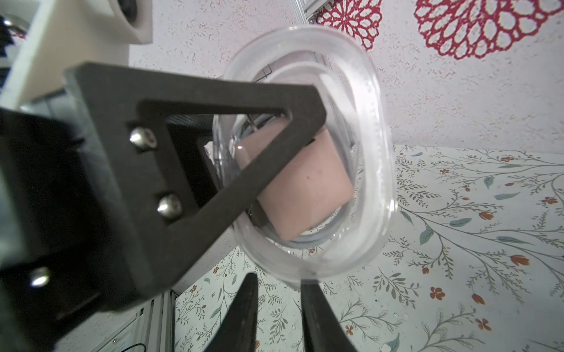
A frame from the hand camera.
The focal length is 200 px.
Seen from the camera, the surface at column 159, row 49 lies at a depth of 0.462 meters.
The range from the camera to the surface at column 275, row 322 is 0.332 meters.
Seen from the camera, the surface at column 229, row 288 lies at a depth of 0.441 meters.
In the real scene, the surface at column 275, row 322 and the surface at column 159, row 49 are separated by 0.591 meters, point to point.
